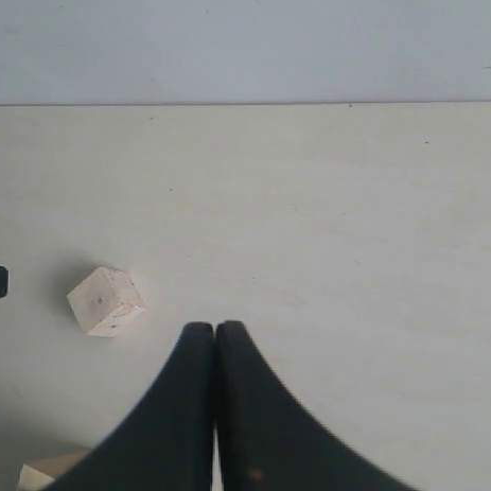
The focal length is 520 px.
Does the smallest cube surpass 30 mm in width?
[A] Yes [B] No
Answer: [A]
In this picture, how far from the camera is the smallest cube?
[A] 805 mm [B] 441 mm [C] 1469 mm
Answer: [B]
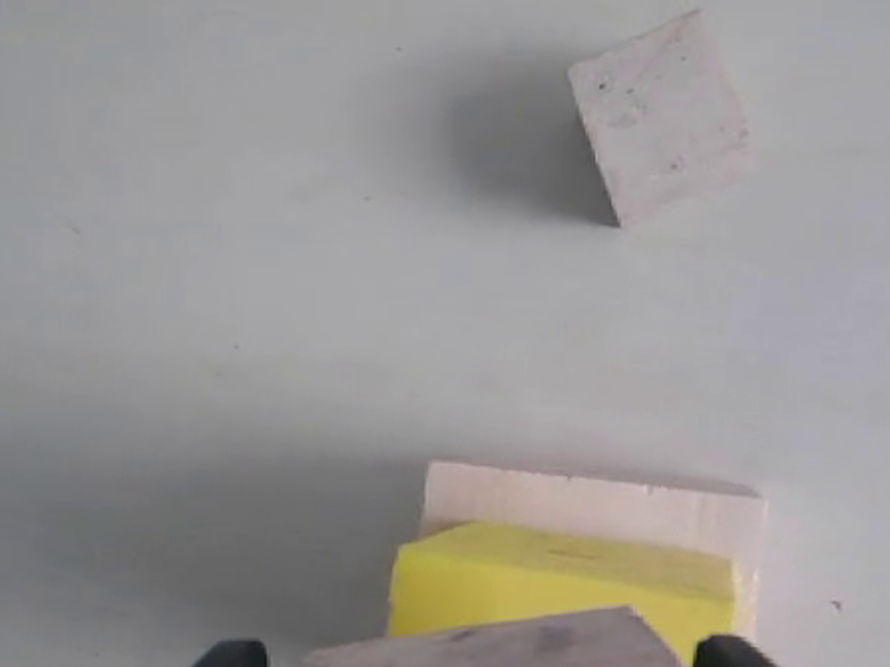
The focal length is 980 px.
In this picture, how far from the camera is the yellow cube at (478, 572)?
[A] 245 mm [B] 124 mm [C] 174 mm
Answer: [C]
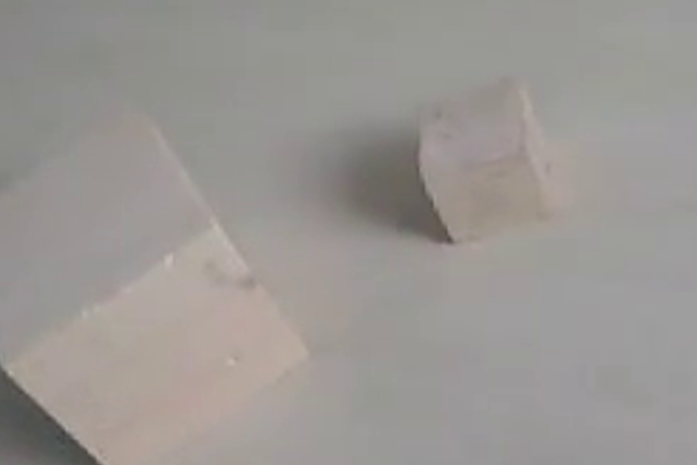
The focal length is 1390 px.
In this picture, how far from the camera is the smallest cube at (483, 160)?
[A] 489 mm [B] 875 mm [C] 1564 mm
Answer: [A]
